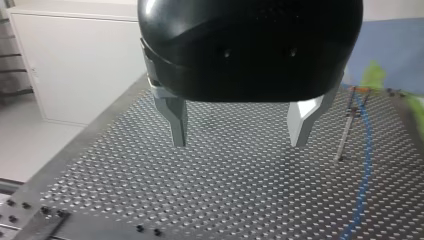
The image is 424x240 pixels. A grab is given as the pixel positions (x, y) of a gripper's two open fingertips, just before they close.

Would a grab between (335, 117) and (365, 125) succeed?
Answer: Yes

